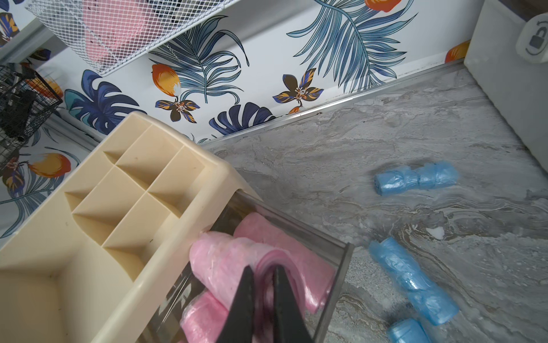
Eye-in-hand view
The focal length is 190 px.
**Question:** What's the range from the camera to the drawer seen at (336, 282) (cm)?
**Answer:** approximately 12.7 centimeters

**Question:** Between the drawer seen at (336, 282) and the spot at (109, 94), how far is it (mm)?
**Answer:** approximately 686 millimeters

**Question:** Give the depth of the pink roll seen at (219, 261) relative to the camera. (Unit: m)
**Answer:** approximately 0.120 meters

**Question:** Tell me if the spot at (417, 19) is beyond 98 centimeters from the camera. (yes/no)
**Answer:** no

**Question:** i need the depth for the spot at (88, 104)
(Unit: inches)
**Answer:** approximately 22.0 inches

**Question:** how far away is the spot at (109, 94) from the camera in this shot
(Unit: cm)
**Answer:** approximately 53.7 centimeters

